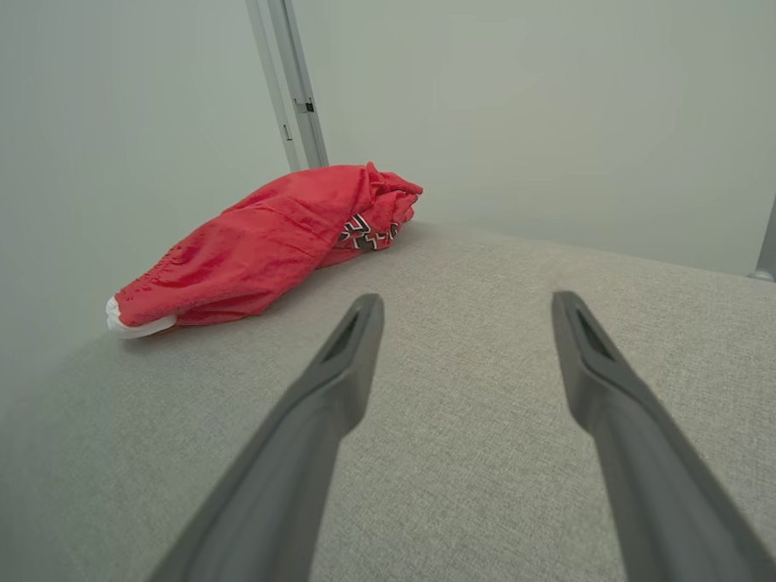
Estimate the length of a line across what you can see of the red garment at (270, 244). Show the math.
Real size ≈ 31.1 cm
Opposite edges: (121, 321), (400, 178)
Size in the image = √((400 - 121)² + (321 - 178)²) = 314 px
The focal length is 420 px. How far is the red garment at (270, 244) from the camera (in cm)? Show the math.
Distance = focal length · real size / size in the image = 420 · 31.1 / 314 = 41.6 cm
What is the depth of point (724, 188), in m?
0.63
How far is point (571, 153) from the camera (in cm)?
73.7
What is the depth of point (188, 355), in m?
0.37
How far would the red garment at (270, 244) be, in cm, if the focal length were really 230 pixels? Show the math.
Distance = focal length · real size / size in the image = 230 · 31.1 / 314 = 22.8 cm
